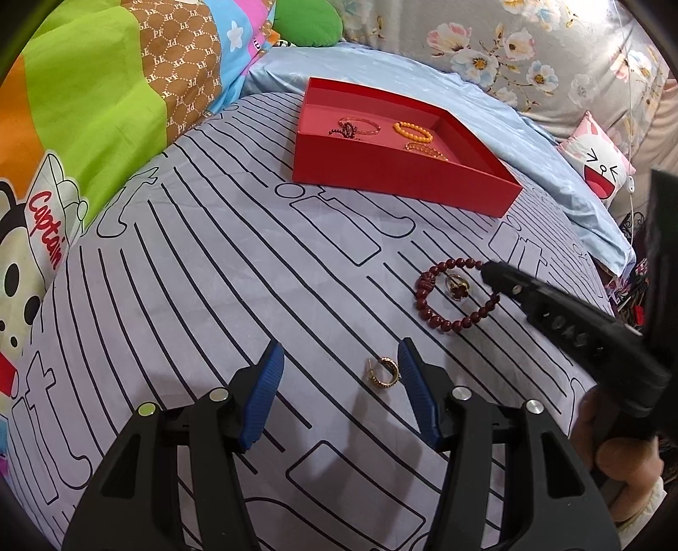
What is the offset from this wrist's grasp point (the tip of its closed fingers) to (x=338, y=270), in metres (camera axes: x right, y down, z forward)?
(0.000, -0.038, 0.042)

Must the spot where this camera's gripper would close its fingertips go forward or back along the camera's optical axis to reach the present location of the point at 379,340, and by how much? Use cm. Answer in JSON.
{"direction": "forward", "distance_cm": 2.0}

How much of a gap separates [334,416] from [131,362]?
0.386ft

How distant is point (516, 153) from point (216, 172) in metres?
0.54

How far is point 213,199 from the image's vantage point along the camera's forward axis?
187 millimetres

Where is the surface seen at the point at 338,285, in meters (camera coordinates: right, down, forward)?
(0.000, 0.006, 0.166)

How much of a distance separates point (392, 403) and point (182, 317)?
129 millimetres

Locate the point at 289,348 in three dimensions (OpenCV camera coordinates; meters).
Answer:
(-0.027, 0.040, 0.137)

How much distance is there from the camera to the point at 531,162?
41.0 cm

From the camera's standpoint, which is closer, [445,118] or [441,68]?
[445,118]

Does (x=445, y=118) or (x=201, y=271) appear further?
(x=445, y=118)

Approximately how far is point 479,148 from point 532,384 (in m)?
0.30

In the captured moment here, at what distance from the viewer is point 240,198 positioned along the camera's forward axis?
0.19 meters

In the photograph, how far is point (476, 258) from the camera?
0.21m

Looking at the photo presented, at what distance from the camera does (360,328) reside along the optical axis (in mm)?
153

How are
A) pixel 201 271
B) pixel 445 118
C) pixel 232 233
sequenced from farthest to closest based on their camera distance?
pixel 445 118 → pixel 232 233 → pixel 201 271

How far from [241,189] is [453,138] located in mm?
335

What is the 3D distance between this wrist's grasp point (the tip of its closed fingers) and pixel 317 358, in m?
0.02

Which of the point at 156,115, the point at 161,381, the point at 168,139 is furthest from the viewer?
the point at 168,139

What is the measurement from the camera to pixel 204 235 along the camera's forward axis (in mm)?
165

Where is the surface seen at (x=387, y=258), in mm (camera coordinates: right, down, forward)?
(35, -13, 187)

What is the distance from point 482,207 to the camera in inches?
9.69

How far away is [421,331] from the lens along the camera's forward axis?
0.522ft

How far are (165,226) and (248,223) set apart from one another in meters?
0.07

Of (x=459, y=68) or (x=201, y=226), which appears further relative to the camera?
(x=459, y=68)

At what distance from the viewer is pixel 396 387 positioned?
0.443ft

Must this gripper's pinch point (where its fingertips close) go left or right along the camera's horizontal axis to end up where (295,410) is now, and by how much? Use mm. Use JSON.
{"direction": "left", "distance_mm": 22}
